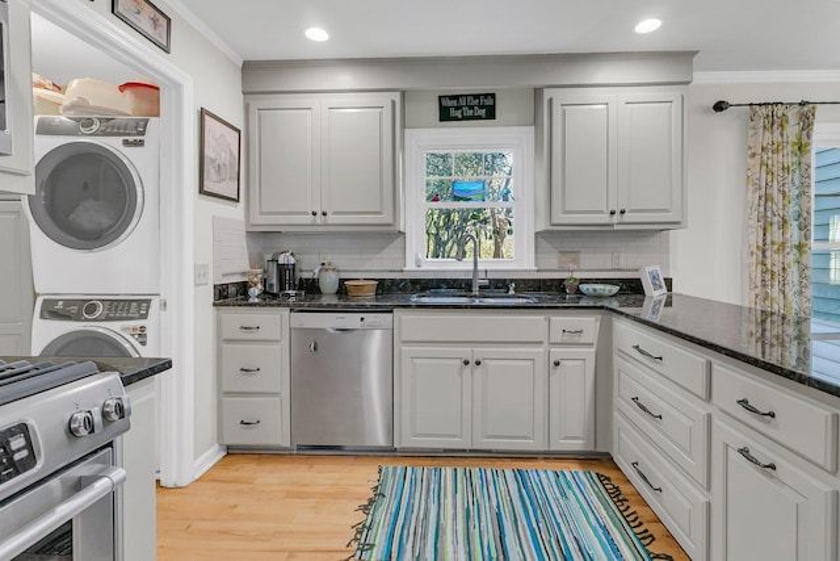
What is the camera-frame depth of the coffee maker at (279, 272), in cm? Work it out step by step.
Edge pixels: (282, 250), (282, 294)
Physical size across the line of sight ≈ 30.2 cm
Size in the image = 294 − 250 = 44 px
Focal length ≈ 470 px
Depth = focal length × physical size ÷ size in the image = 470 × 30.2 ÷ 44 = 322.6 cm
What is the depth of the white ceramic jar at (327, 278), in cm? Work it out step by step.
Edge pixels: (327, 262), (327, 295)
Physical size across the line of sight ≈ 23.3 cm
Size in the image = 295 − 262 = 33 px
Depth = focal length × physical size ÷ size in the image = 470 × 23.3 ÷ 33 = 331.8 cm
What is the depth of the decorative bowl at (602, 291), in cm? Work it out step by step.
Edge pixels: (578, 288), (620, 288)
Physical size across the line of sight ≈ 27.7 cm
Size in the image = 620 − 578 = 42 px
Depth = focal length × physical size ÷ size in the image = 470 × 27.7 ÷ 42 = 310.0 cm
